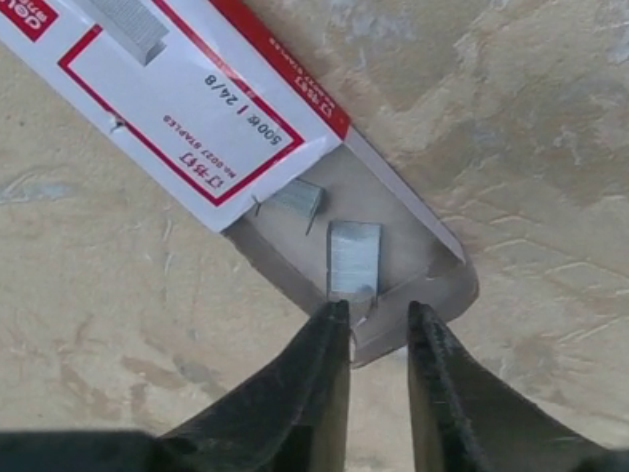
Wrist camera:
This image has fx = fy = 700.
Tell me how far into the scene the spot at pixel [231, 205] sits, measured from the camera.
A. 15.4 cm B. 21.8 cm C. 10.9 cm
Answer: A
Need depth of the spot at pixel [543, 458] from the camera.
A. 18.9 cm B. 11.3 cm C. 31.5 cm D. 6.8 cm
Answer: D
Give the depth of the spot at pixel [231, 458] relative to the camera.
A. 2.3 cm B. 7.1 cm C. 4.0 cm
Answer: B
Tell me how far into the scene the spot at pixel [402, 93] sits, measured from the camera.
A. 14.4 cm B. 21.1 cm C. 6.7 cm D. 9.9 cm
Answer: A
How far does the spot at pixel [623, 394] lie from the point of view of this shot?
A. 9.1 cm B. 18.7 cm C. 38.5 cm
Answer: B
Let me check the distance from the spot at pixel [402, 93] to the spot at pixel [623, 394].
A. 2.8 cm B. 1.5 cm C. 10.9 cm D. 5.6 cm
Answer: C
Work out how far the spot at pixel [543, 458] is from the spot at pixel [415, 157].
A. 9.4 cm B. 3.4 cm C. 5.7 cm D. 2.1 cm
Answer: A
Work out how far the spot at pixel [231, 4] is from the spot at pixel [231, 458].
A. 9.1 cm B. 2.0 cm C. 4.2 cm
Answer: A
